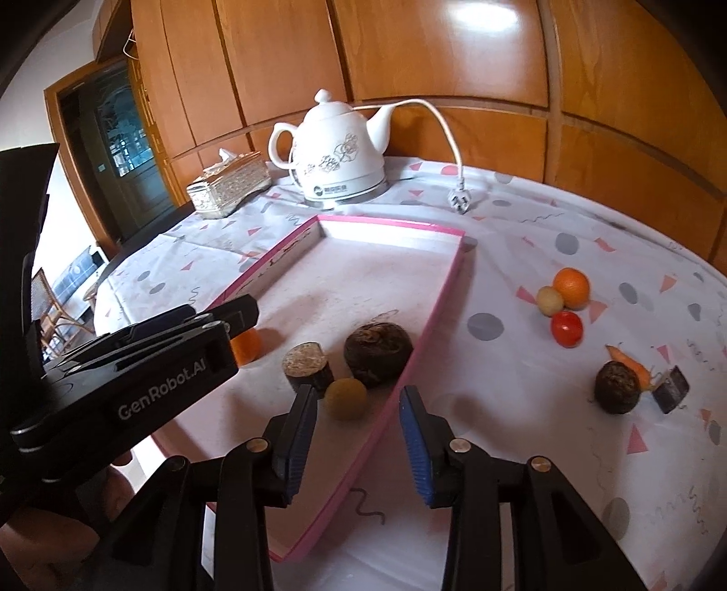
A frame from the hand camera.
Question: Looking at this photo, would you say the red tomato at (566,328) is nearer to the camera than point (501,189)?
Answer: yep

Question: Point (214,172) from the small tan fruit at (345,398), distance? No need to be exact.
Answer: 569 mm

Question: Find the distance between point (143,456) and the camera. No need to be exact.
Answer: 165 mm

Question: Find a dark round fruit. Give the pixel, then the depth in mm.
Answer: (376,348), 177 mm

